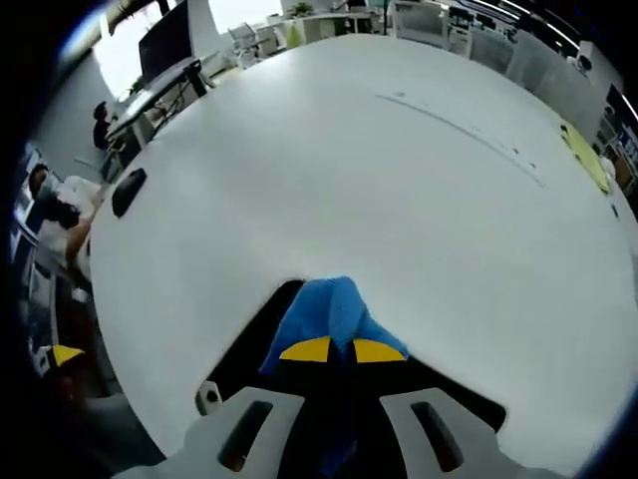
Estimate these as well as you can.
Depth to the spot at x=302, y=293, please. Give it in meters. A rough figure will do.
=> ~0.12 meters
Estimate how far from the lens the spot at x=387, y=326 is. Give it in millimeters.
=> ~138 millimeters
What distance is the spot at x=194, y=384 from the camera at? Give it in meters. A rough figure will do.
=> ~0.13 meters
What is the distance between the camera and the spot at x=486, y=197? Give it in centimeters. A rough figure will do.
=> ~17 centimeters
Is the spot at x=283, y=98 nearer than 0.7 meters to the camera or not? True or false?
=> true
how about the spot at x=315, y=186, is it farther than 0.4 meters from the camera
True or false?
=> false
